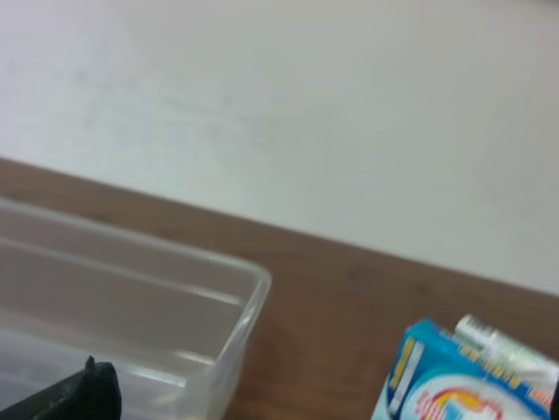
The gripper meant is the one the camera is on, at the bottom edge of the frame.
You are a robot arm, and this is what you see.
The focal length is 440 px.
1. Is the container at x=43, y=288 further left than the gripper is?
Yep.
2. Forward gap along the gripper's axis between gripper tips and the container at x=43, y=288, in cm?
Roughly 23 cm.
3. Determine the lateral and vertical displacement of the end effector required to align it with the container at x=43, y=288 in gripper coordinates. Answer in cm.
Left: 24 cm, then down: 11 cm.
